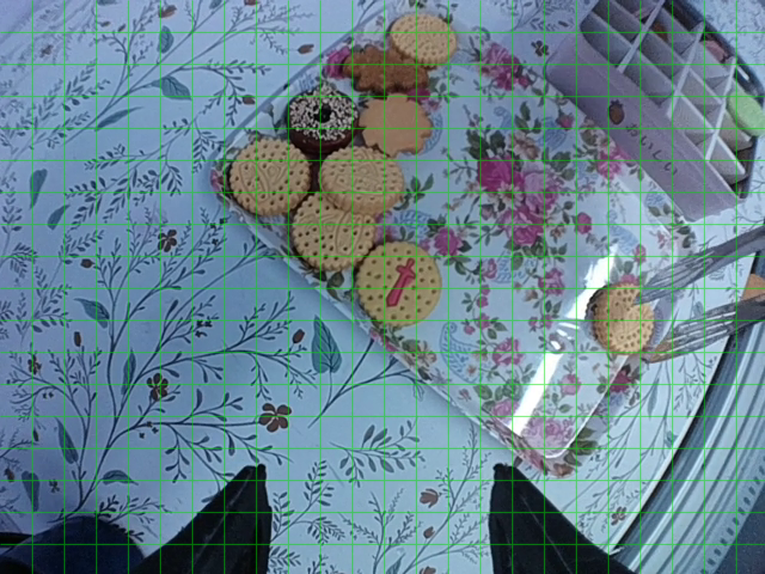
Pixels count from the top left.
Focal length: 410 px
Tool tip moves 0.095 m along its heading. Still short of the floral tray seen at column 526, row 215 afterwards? Yes.
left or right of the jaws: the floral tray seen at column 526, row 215 Right.
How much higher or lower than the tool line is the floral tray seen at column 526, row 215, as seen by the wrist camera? 0.019 m up.
